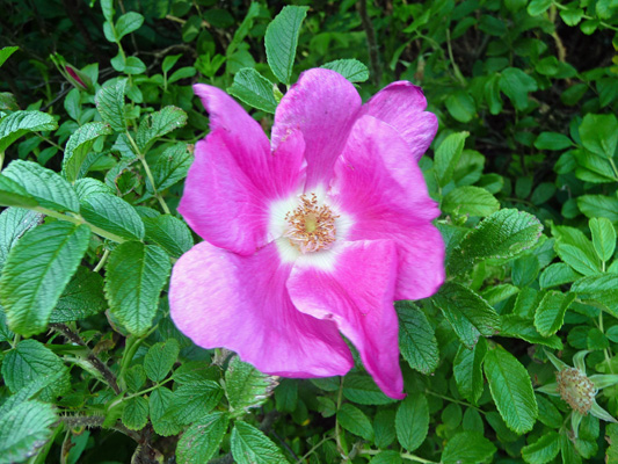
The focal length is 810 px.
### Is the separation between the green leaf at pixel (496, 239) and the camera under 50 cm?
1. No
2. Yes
2

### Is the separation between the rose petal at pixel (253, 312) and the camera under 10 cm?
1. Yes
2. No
2

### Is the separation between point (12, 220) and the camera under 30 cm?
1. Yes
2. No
1

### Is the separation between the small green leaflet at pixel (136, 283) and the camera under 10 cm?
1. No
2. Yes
1

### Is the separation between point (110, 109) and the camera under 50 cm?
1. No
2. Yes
2

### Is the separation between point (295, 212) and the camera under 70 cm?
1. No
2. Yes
2

